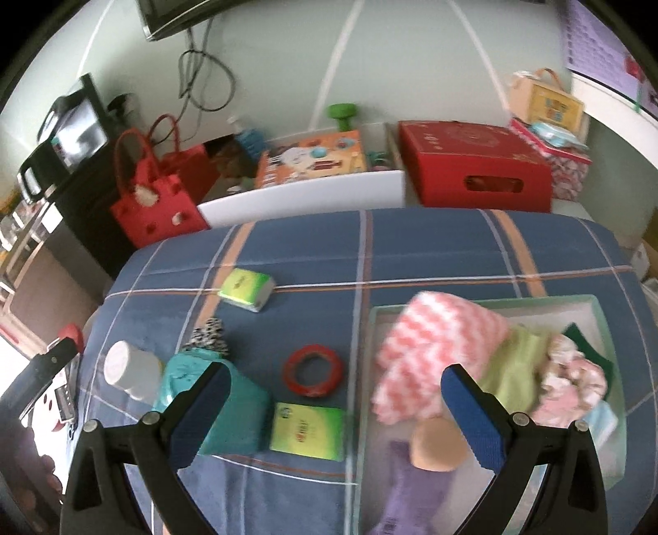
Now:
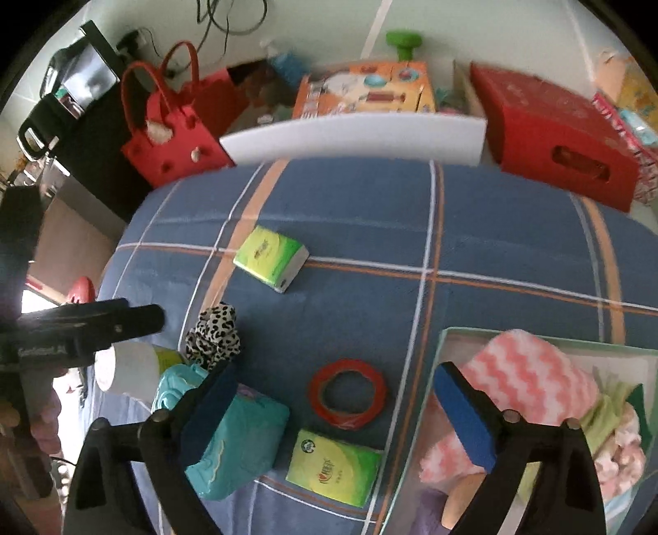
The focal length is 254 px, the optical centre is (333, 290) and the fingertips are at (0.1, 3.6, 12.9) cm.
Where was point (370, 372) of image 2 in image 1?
[327, 353]
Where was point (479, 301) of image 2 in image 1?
[405, 295]
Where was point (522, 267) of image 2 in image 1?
[440, 267]
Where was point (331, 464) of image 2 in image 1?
[306, 424]
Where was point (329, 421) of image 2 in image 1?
[300, 392]
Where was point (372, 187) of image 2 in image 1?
[318, 233]
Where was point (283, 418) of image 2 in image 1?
[265, 397]
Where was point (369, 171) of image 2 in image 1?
[315, 223]
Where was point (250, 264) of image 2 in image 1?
[231, 293]
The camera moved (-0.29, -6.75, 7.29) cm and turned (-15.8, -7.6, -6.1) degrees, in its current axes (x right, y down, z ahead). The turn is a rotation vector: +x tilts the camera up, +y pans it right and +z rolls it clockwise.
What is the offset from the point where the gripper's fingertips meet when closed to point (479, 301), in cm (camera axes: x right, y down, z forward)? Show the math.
Same point in image 1: (405, 295)
Lens distortion: significant, but it mostly cancels in the depth
With the camera's turn undone = (405, 295) rotated by (15.8, 7.6, 6.1) degrees = (449, 232)
Parallax in y = 232 - 301 = -69 px
Pixels from centre = 232 - 290 = -58 px
Depth = (focal length * move down - pixels from centre * move ahead) / parallax = (254 * (-6.75) - (-58) * 7.29) / (-69) = (-1714.5 - (-422.82)) / (-69) = -1291.68 / (-69) = 18.7 cm
Right of the camera ~ 12.2 cm
Down from the camera ~ 1.0 cm
Offset = (right, down, depth) - fingertips = (12.2, 1.0, 18.7) - (0.1, 3.6, 12.9) = (12.1, -2.6, 5.8) cm
Between the fingers? no
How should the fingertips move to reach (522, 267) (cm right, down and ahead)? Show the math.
Same point in image 1: (440, 267)
Lens distortion: too large to triangulate
Depth ~ 18.5 cm
Right of the camera ~ 17.4 cm
Down from the camera ~ -2.1 cm
Offset = (right, down, depth) - fingertips = (17.4, -2.1, 18.5) - (0.1, 3.6, 12.9) = (17.3, -5.7, 5.6) cm
Between the fingers? no
